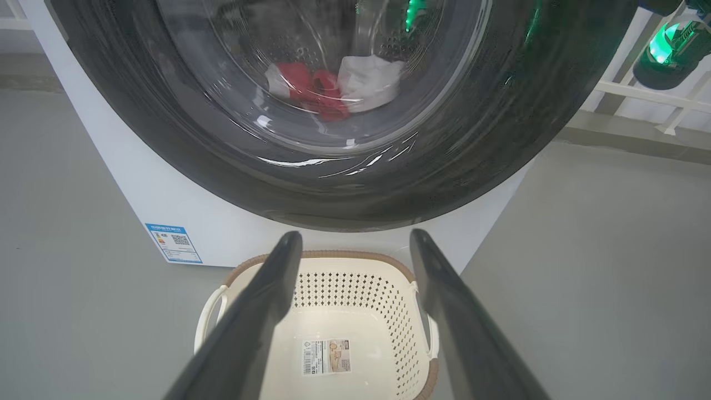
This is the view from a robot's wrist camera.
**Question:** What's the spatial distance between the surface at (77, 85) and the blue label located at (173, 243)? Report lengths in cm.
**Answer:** 28.3

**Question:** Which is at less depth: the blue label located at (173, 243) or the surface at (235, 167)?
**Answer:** surface at (235, 167)

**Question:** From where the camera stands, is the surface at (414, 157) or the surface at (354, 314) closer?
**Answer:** surface at (414, 157)

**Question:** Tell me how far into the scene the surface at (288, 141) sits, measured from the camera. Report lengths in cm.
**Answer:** 34.5

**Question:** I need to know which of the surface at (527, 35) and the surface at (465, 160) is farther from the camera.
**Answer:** surface at (465, 160)

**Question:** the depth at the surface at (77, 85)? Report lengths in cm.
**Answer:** 28.9

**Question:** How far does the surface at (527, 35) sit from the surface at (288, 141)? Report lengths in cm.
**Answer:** 27.0

